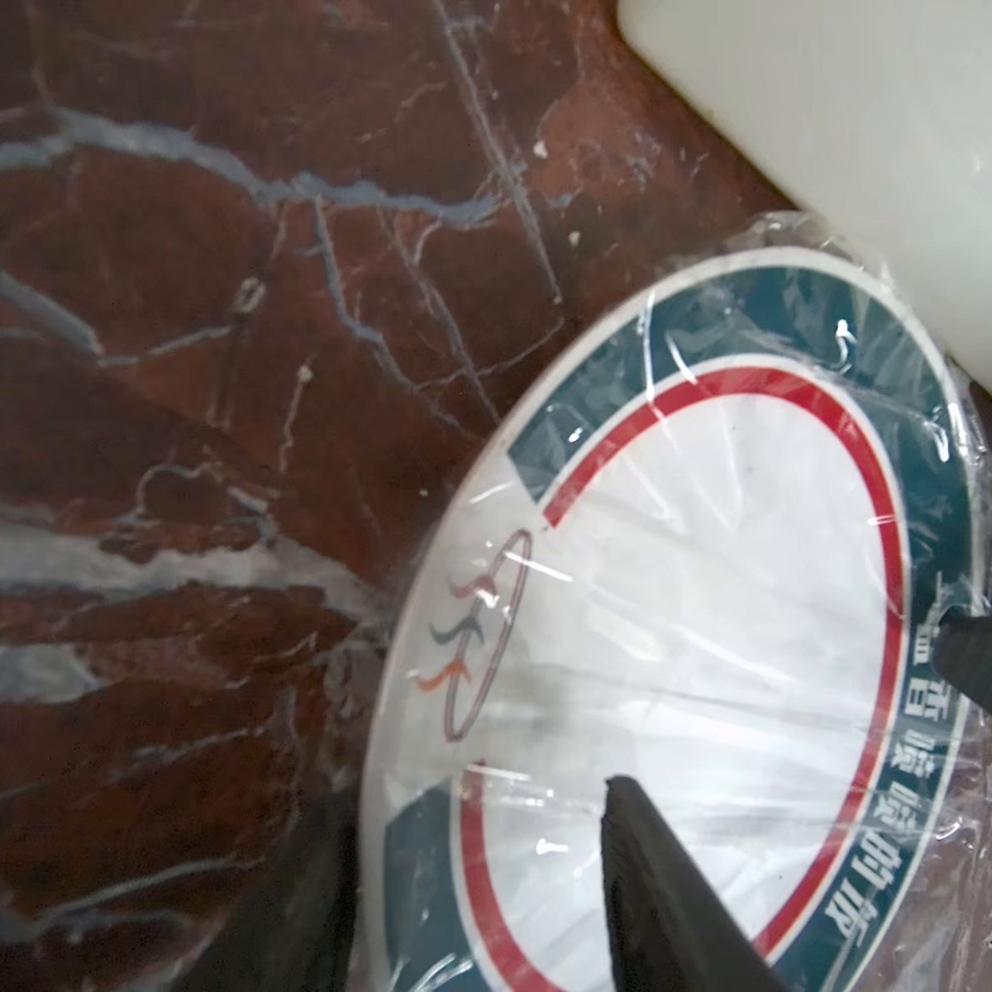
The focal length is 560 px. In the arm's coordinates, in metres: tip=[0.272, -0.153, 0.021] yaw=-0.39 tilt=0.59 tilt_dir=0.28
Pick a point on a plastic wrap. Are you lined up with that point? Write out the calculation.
Plastic wrap: pixel (708, 546)
Going straight down, the gripper lands at: (468, 797)
Error right in the picture ≈ 0.059 m
Error up in the picture ≈ 0.036 m
Picture right, in the arm's axes = (cos(yaw), sin(yaw)) = (cos(-0.39), sin(-0.39)) = (0.925, -0.380)
Picture up, in the arm's axes = (-sin(yaw), cos(yaw)) = (0.380, 0.925)
Move = error right × picture right + error up × picture up = 0.059 × (0.925, -0.380) + 0.036 × (0.380, 0.925) = (0.068, 0.011) m
Target = tip + move = (0.272, -0.153) + (0.068, 0.011) = (0.340, -0.142) m
Distance to move = √(0.068² + 0.011²) = 0.069 m
Lined up (within 0.02 m)? 0.069 ≥ 0.02, so no
